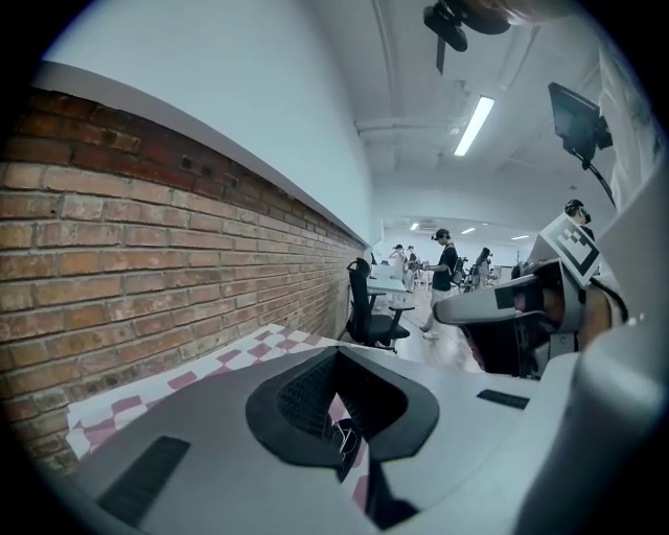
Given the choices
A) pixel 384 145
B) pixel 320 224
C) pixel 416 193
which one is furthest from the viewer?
pixel 416 193

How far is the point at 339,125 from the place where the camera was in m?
1.058

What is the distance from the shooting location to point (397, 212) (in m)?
2.981

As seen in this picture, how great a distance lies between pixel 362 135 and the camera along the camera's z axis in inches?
67.88

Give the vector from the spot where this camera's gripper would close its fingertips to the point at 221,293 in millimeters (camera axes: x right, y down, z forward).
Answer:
(-412, 31, 381)

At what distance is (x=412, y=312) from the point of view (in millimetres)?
3168

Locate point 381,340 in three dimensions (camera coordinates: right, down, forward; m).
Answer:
(0.426, 0.644, 1.333)

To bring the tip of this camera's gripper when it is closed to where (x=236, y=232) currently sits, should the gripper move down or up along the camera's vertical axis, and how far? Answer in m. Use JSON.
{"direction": "up", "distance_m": 0.195}

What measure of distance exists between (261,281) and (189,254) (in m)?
0.343

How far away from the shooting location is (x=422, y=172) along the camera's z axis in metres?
2.701

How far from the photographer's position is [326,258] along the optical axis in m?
1.410

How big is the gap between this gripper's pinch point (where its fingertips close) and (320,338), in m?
0.603

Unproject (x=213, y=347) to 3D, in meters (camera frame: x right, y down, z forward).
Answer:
(-0.431, 0.280, 0.450)

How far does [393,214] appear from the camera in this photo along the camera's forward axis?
3.010m

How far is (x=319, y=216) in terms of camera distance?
1.210 metres

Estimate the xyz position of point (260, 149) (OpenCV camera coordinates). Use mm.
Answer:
(-246, -402, 427)

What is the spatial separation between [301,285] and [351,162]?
138.5 cm

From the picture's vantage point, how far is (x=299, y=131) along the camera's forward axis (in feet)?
1.965

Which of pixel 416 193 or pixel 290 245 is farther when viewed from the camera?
pixel 416 193

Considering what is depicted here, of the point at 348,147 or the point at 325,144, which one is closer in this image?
the point at 325,144

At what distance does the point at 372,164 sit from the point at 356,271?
2634mm

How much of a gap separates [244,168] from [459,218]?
3539 mm

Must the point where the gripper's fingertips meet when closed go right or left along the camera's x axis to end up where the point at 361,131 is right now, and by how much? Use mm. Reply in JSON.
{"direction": "right", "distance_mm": 342}

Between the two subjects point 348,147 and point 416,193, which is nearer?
point 348,147

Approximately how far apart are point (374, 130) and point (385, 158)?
1120 mm

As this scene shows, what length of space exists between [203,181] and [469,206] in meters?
3.843

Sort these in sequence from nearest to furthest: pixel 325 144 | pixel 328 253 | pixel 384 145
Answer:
pixel 325 144, pixel 328 253, pixel 384 145
